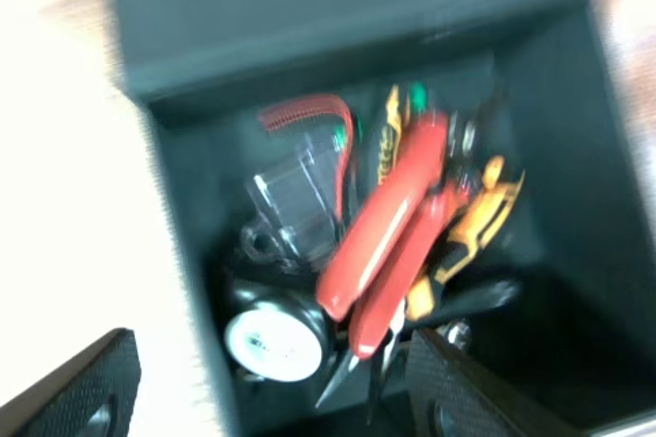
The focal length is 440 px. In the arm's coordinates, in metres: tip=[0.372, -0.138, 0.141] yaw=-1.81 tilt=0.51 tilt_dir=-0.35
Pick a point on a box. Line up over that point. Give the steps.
Box: pixel (259, 26)
Where the gripper would land: (260, 281)
Gap right in the image ≈ -0.003 m
Gap up in the image ≈ 0.101 m
Image right, in the arm's axes = (cos(yaw), sin(yaw)) = (cos(-1.81), sin(-1.81)) = (-0.237, -0.972)
Image up, in the arm's axes = (-sin(yaw), cos(yaw)) = (0.972, -0.237)
Move = gap right × image right + gap up × image up = -0.003 × (-0.237, -0.972) + 0.101 × (0.972, -0.237) = (0.099, -0.021) m
Target = tip + move = (0.372, -0.138) + (0.099, -0.021) = (0.471, -0.159) m
Distance to move = √(0.099² + (-0.021)²) = 0.101 m
Lined up before the move (within 0.02 m)? 0.101 ≥ 0.02, so no
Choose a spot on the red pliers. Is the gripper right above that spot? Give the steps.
Red pliers: pixel (407, 213)
Where the gripper would land: (260, 281)
Gap right in the image ≈ 0.056 m
Gap up in the image ≈ 0.030 m
Image right, in the arm's axes = (cos(yaw), sin(yaw)) = (cos(-1.81), sin(-1.81)) = (-0.237, -0.972)
Image up, in the arm's axes = (-sin(yaw), cos(yaw)) = (0.972, -0.237)
Move = gap right × image right + gap up × image up = 0.056 × (-0.237, -0.972) + 0.030 × (0.972, -0.237) = (0.016, -0.062) m
Target = tip + move = (0.372, -0.138) + (0.016, -0.062) = (0.388, -0.200) m
Distance to move = √(0.016² + (-0.062)²) = 0.064 m
Lined up (within 0.02 m)? 0.064 ≥ 0.02, so no
